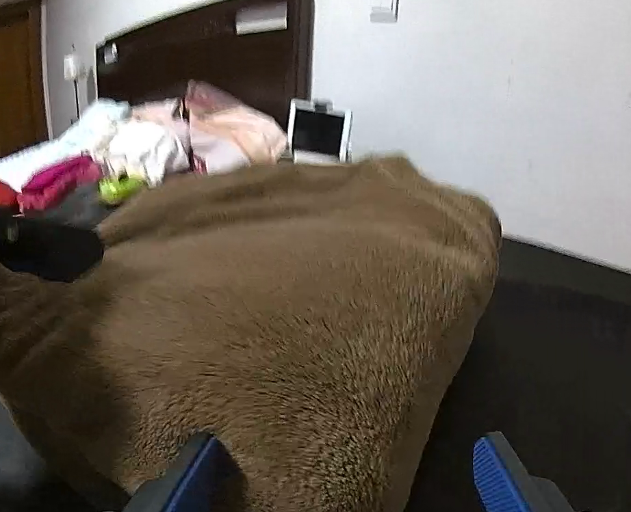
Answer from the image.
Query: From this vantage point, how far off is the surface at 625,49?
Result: about 63.5 cm
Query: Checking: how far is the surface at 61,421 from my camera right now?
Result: about 11.9 cm
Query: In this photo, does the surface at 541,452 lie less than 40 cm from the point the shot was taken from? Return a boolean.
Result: true
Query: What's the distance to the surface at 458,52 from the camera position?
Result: about 90.7 cm
